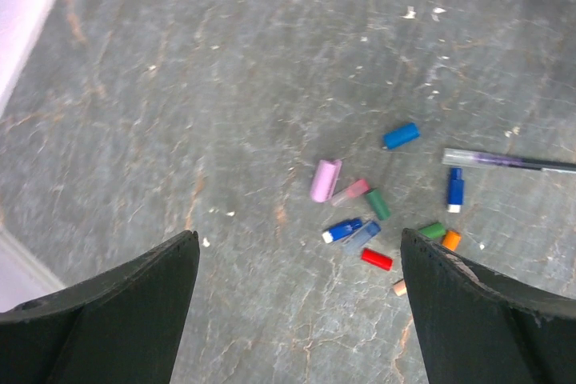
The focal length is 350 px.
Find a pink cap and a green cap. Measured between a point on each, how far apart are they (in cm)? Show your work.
Pink cap: pixel (329, 167), depth ≈ 33.0 cm
Green cap: pixel (374, 199), depth ≈ 33.8 cm
Difference in the image plane ≈ 5.4 cm
Depth difference = 33.8 − 33.0 = 0.8 cm
Total distance = √(difference in the image plane² + depth difference²) = √(5.4² + 0.8²) = 5.5 cm
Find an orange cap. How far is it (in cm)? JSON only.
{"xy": [449, 236], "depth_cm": 32.7}
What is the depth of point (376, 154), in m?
0.339
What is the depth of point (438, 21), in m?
0.312
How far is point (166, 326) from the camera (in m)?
0.112
